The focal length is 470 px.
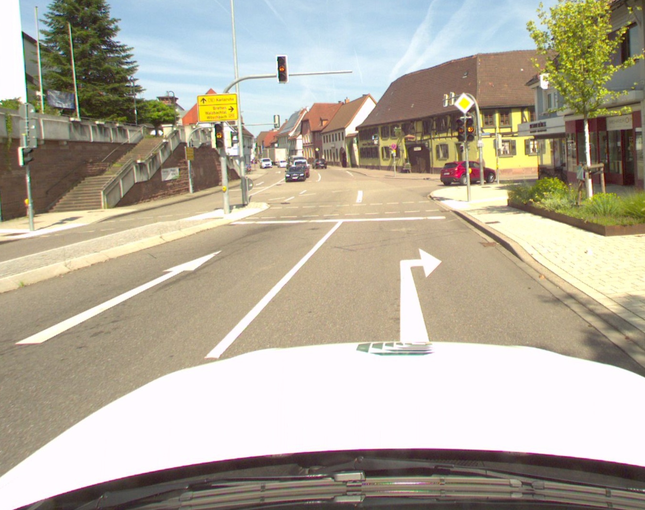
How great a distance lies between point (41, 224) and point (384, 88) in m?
49.4

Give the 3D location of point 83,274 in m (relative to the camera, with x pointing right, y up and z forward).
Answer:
(-3.66, -0.22, 8.09)

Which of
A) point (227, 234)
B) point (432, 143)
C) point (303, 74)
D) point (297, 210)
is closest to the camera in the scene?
point (227, 234)

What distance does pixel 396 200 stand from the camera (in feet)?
69.5

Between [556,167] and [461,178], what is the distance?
23.4ft

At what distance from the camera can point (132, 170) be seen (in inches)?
1111

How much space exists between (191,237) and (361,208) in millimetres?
7708

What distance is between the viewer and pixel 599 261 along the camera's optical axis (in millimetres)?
6333

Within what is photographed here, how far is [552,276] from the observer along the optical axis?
600cm

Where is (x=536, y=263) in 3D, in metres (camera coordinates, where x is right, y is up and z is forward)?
(3.23, -0.14, 6.78)

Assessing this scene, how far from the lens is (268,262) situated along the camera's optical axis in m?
8.16

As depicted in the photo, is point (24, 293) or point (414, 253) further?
point (414, 253)

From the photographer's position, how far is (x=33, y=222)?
2135 centimetres

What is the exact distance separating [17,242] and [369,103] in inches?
2467

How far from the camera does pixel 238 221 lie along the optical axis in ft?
50.8

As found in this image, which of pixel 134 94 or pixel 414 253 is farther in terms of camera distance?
pixel 134 94

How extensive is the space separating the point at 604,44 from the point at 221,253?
892cm

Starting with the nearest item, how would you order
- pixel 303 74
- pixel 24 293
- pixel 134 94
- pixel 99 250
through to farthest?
pixel 24 293 < pixel 99 250 < pixel 303 74 < pixel 134 94

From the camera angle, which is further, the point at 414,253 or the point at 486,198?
the point at 486,198

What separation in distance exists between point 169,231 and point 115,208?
15.8m

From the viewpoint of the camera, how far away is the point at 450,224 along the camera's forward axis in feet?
39.0

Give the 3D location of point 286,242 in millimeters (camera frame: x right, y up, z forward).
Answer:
(-691, 278, 10245)

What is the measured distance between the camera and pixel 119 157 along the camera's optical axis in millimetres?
33187
